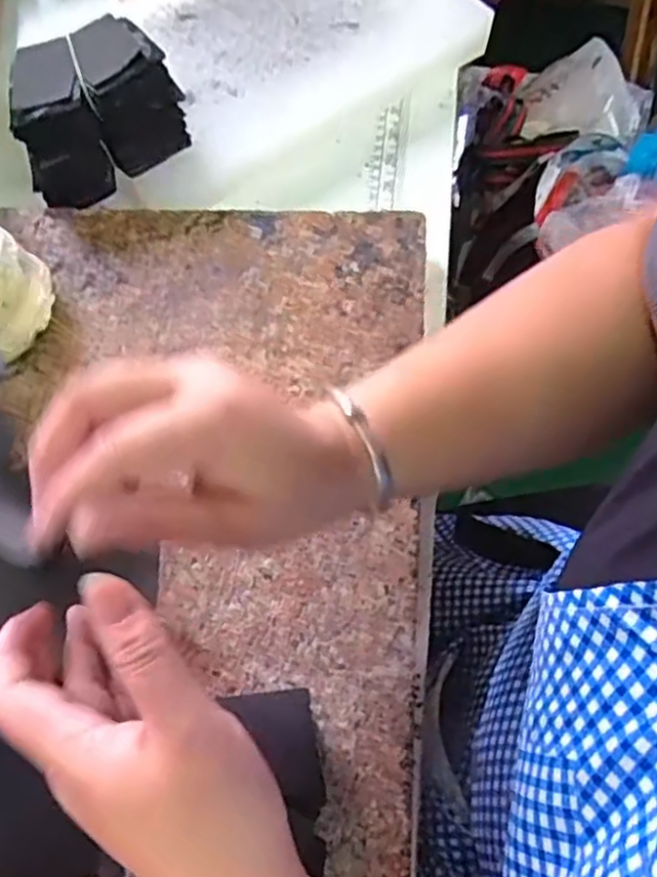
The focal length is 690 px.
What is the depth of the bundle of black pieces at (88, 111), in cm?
46.6
